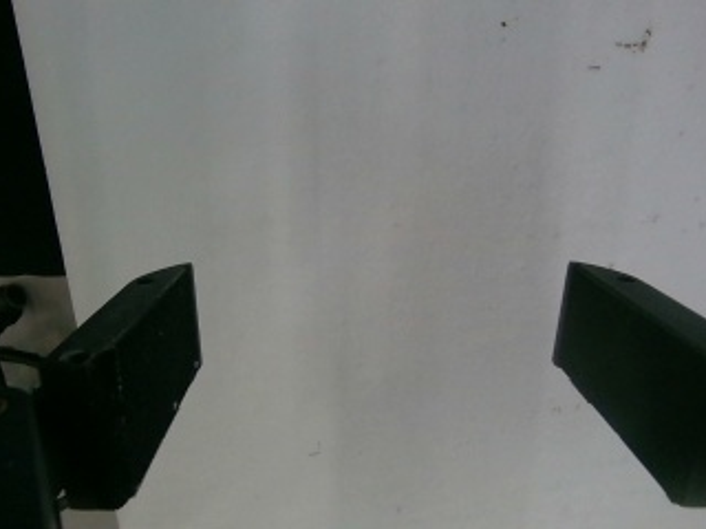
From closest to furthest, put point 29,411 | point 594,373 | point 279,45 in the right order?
point 29,411 < point 594,373 < point 279,45

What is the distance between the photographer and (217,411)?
0.725 feet

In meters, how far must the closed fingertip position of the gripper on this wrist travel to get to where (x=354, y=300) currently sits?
0.099

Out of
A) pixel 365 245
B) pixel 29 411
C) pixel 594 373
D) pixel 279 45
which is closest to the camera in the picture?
pixel 29 411

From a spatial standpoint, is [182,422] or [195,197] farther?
[182,422]

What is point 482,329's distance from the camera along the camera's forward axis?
21.9 centimetres

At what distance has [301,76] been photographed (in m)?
0.187

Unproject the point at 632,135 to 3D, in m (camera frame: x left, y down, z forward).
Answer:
(-0.115, -0.053, 0.201)

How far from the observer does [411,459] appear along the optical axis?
0.766 feet

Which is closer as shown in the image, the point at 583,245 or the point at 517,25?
the point at 517,25

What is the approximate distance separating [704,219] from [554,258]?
0.219 feet

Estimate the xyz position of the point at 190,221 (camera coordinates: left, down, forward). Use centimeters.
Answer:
(6.8, -1.8, 19.9)

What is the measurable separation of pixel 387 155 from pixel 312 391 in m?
0.111

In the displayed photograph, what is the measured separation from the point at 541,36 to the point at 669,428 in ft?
0.540

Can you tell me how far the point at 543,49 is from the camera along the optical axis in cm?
19.1

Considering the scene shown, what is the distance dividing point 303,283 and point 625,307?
0.143 m

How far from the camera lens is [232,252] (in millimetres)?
203

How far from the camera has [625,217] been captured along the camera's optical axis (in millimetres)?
210

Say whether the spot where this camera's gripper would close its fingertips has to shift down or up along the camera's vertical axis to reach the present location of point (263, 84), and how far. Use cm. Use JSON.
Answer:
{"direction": "up", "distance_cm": 7.7}

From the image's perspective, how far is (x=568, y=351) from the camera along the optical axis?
99 mm

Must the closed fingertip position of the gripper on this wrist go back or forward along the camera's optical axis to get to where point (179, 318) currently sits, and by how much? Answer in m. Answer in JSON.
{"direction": "back", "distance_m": 0.022}

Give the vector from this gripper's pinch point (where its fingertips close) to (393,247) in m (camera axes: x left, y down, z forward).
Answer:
(-0.013, -0.013, 0.094)

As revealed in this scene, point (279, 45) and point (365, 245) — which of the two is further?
point (365, 245)

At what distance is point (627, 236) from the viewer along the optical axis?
0.212 meters

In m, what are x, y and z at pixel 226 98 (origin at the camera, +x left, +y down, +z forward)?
(0.050, -0.066, 0.187)

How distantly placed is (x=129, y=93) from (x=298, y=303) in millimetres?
109

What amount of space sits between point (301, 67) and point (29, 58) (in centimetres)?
10.5
